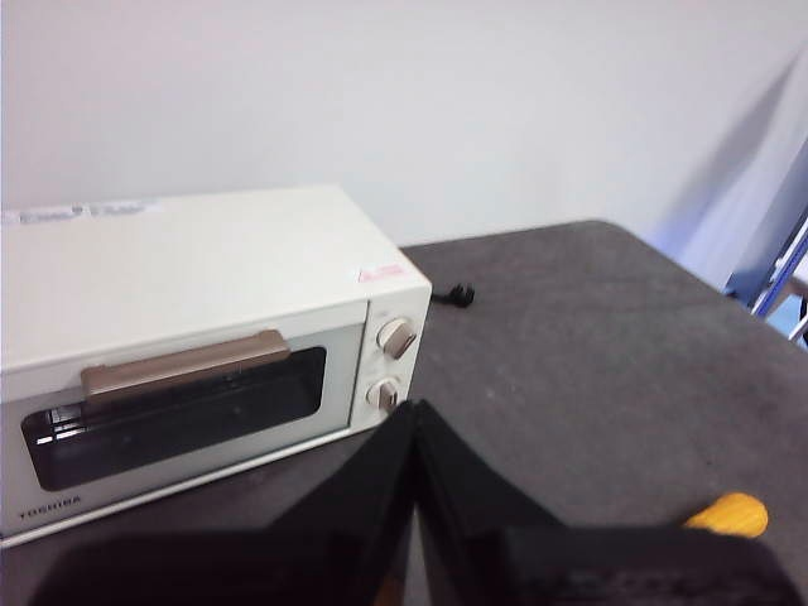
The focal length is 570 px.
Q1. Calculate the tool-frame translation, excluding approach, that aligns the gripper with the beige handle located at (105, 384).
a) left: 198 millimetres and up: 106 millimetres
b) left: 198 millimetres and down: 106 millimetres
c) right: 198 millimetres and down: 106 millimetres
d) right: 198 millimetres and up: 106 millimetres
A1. b

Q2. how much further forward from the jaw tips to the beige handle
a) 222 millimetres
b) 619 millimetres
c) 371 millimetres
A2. a

